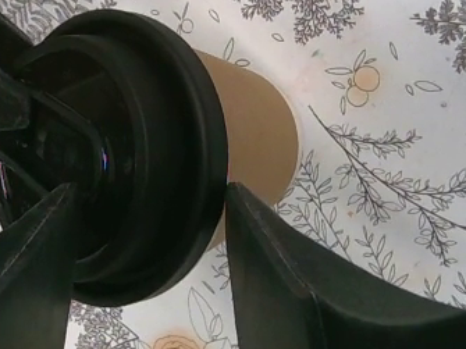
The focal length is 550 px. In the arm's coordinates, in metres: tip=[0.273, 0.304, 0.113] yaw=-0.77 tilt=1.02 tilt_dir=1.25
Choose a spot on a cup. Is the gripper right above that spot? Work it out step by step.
Cup: at (260, 123)
Where the gripper would land: (152, 195)
Error right in the picture ≈ 0.006 m
Error up in the picture ≈ 0.020 m
Picture right, in the arm's axes = (cos(yaw), sin(yaw)) = (cos(-0.77), sin(-0.77)) = (0.718, -0.696)
Picture up, in the arm's axes = (-sin(yaw), cos(yaw)) = (0.696, 0.718)
Move = error right × picture right + error up × picture up = 0.006 × (0.718, -0.696) + 0.020 × (0.696, 0.718) = (0.018, 0.010) m
Target = tip + move = (0.273, 0.304) + (0.018, 0.010) = (0.291, 0.314) m
Length of the move = √(0.018² + 0.010²) = 0.021 m
Lined up (within 0.02 m)? 0.021 ≥ 0.02, so no
